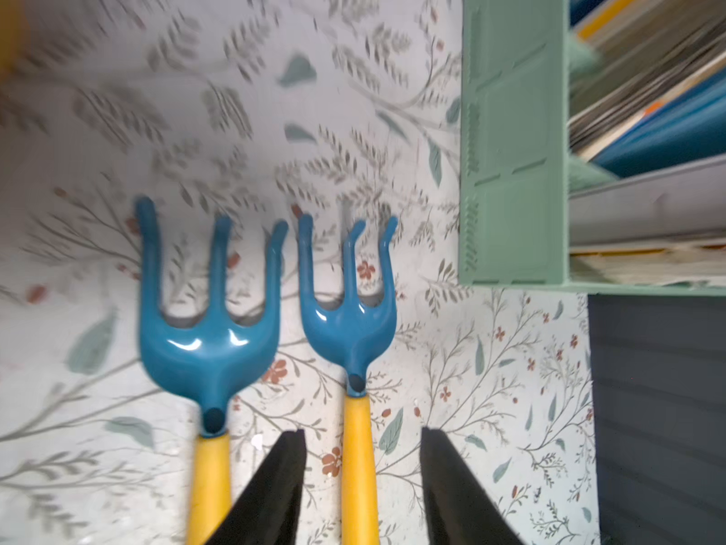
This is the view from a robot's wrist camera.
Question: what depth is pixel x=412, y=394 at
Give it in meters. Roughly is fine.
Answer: Around 0.25 m.

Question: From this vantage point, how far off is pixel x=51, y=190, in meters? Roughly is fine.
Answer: 0.14 m.

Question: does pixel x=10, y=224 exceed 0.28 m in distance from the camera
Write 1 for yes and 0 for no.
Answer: 0

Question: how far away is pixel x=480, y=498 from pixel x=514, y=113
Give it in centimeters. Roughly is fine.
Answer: approx 26 cm

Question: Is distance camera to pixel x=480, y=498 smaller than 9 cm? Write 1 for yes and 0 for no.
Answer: 1

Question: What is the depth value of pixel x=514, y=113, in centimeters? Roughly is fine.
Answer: Roughly 25 cm.

